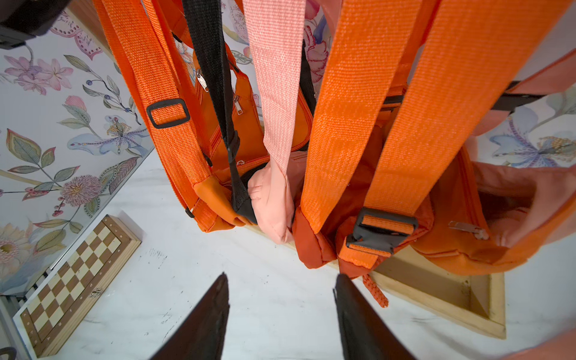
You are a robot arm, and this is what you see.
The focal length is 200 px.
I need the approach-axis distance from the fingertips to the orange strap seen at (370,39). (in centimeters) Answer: 4.5 cm.
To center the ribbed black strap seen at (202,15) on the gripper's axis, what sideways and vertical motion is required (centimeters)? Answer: 5.3 cm left / 11.5 cm up.
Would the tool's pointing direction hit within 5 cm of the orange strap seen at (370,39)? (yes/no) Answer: No.
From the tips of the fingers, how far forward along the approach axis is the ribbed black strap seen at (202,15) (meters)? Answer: 0.099 m.
